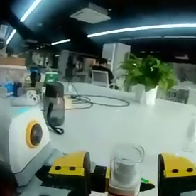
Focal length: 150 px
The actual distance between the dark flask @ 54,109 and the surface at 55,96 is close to 4.1 cm.
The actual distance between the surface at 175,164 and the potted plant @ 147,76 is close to 81.0 cm.
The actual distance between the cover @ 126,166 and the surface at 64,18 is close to 494.4 cm.
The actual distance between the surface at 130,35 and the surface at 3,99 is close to 477.5 cm.
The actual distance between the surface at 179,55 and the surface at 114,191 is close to 543.6 cm.
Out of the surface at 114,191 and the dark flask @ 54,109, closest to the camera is the surface at 114,191.
